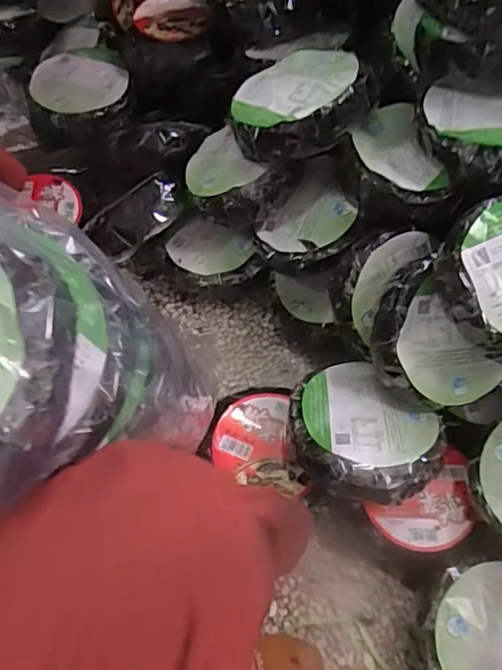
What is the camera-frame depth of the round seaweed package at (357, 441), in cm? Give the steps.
Edges: (288, 435), (445, 435)
Physical size across the line of sight ≈ 17.3 cm
Size in the image = 445 − 288 = 157 px
Focal length ≈ 560 px
Distance from the camera = focal length × physical size / size in the image = 560 × 17.3 / 157 = 61.7 cm
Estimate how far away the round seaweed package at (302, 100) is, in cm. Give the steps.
Edges: (230, 105), (373, 105)
Physical size across the line of sight ≈ 16.7 cm
Size in the image = 373 − 230 = 143 px
Distance from the camera = focal length × physical size / size in the image = 560 × 16.7 / 143 = 65.4 cm
